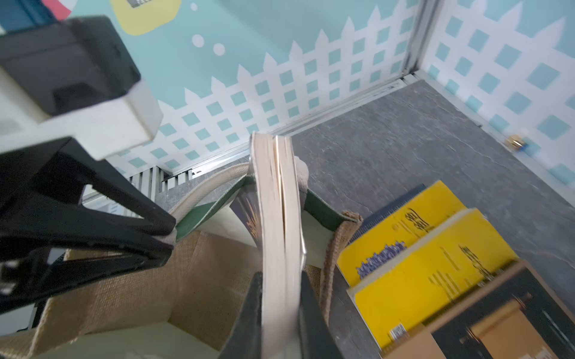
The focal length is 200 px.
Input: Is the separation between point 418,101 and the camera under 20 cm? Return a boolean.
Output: False
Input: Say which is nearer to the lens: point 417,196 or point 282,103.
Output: point 417,196
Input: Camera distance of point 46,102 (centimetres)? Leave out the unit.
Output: 7.5
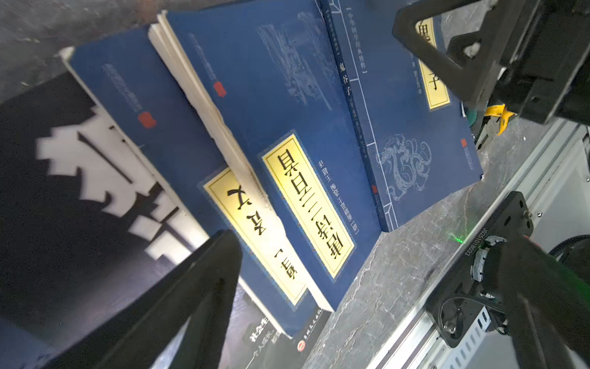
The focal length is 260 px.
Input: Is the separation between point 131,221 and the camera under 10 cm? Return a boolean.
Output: False
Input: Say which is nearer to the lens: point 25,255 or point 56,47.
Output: point 25,255
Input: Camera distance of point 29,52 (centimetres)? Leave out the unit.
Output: 15.2
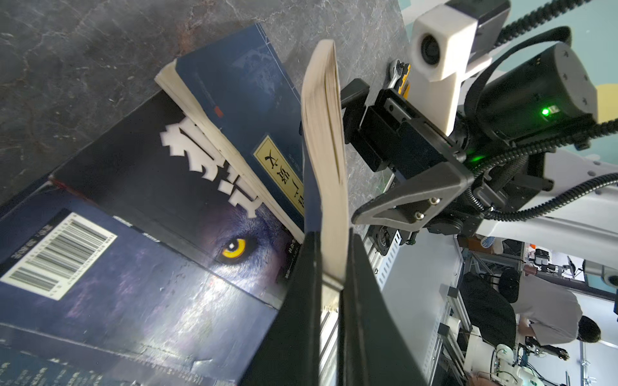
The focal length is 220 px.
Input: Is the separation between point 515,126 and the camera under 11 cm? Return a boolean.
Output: False
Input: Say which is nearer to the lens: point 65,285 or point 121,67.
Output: point 65,285
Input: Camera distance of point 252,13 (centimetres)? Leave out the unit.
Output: 26.5
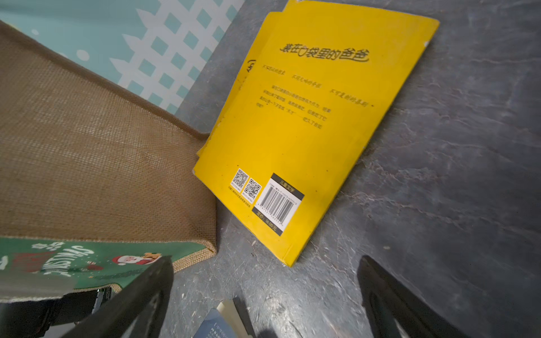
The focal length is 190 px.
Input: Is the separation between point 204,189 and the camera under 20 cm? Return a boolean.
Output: False
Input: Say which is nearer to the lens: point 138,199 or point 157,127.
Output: point 138,199
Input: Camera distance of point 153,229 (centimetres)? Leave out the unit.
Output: 18.6
